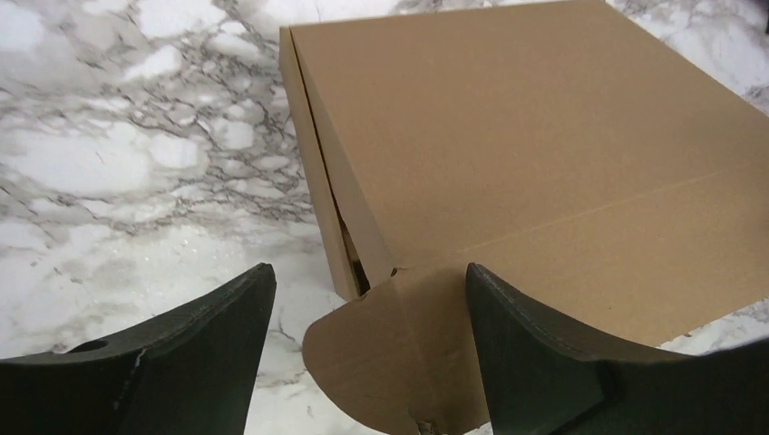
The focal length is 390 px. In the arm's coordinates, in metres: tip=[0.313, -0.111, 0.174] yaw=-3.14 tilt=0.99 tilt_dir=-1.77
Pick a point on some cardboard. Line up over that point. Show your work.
Cardboard: at (524, 145)
Where the gripper would land: (316, 264)
Offset right in the image ≈ 0.085 m
Offset up in the image ≈ 0.061 m
Image right, in the arm's axes = (cos(yaw), sin(yaw)) = (cos(-3.14), sin(-3.14)) = (-1.000, -0.002)
Image up, in the arm's axes = (-sin(yaw), cos(yaw)) = (0.002, -1.000)
Move = offset right × image right + offset up × image up = 0.085 × (-1.000, -0.002) + 0.061 × (0.002, -1.000) = (-0.085, -0.061) m
Goal = tip + move = (0.313, -0.111) + (-0.085, -0.061) = (0.228, -0.172) m
Distance to move = √((-0.085)² + (-0.061)²) = 0.105 m
Lined up already (within 0.02 m)? 0.105 ≥ 0.02, so no
